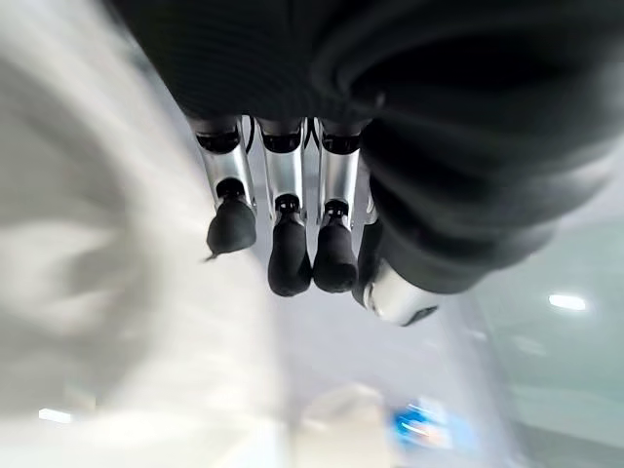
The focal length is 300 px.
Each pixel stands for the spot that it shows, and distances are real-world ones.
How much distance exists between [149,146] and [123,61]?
4.7 cm

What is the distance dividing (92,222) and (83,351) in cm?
5.7

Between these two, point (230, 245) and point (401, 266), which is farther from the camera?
point (230, 245)

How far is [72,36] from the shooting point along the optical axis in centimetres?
14.3

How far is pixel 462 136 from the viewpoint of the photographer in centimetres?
5.0

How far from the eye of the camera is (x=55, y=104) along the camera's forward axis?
0.132 meters

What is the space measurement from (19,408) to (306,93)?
13.0 centimetres

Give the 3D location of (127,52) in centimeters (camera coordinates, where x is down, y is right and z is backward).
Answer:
(-11.3, -10.8, -17.1)

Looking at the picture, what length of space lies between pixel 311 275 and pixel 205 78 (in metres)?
0.083

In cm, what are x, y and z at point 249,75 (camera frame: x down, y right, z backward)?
(-3.7, -1.4, -6.3)

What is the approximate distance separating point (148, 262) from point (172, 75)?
0.119 meters

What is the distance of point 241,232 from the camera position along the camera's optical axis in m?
0.123

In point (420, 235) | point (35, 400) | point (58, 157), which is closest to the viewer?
point (420, 235)

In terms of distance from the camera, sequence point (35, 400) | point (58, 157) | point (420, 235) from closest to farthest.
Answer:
point (420, 235)
point (35, 400)
point (58, 157)

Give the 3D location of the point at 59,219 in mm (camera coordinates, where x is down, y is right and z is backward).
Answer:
(-14, -108, -127)

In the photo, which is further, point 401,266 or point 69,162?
point 69,162

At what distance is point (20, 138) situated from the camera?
0.119 m

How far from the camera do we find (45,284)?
0.115m

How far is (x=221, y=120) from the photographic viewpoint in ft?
0.343

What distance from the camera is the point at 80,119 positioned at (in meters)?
0.142

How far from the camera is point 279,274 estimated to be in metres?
0.124

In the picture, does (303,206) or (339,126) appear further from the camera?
(303,206)

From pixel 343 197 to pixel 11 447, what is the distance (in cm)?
14.3
